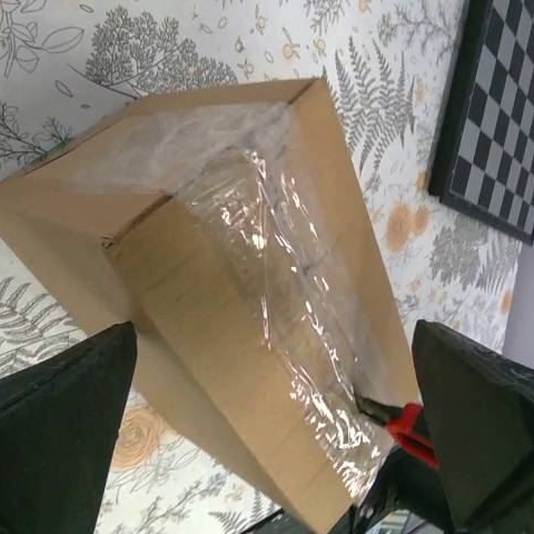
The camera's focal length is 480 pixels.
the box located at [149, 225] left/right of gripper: left
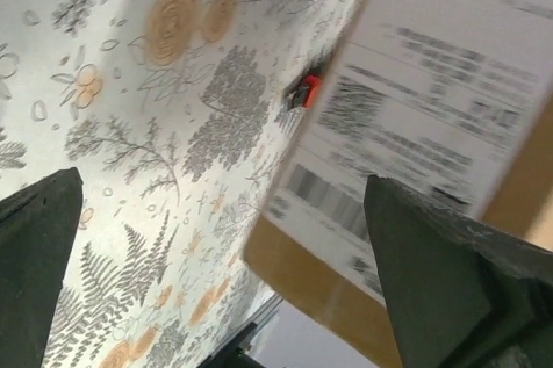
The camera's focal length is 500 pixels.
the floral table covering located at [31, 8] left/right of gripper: left
